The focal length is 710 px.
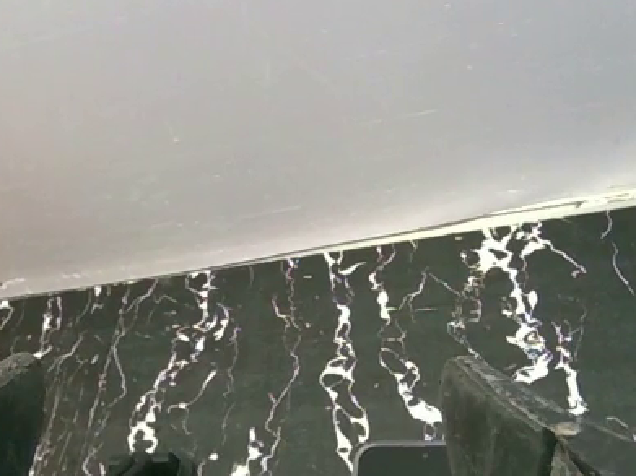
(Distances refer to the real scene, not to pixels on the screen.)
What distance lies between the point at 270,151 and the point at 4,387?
0.485 metres

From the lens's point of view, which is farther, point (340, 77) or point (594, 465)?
point (340, 77)

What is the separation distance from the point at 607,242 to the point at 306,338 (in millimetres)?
251

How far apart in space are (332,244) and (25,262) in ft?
1.017

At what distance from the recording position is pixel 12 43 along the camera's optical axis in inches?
20.93

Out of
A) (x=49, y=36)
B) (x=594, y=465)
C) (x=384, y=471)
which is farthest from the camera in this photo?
(x=49, y=36)

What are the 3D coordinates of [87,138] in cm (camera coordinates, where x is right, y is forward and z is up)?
(-19.5, 59.0, 8.3)

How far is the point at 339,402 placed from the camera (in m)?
0.521

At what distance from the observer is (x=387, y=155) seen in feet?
1.966

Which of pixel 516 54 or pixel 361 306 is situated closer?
pixel 516 54

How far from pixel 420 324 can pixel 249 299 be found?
153 millimetres

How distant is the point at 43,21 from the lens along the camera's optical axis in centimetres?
52.1

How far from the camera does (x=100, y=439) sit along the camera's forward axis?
0.544 m

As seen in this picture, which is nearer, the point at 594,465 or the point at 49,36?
the point at 594,465

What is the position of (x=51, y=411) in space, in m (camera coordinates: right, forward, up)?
(-0.227, 0.576, -0.147)

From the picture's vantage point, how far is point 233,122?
579 millimetres

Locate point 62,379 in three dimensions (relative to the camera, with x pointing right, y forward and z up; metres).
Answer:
(-0.224, 0.598, -0.124)

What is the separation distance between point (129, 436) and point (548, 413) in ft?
1.598

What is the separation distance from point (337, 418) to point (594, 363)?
184mm

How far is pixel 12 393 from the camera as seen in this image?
126 mm

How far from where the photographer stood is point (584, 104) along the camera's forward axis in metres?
0.567

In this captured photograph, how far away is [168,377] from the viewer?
0.574 metres

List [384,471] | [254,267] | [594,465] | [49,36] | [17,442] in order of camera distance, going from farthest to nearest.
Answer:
[254,267], [49,36], [384,471], [17,442], [594,465]
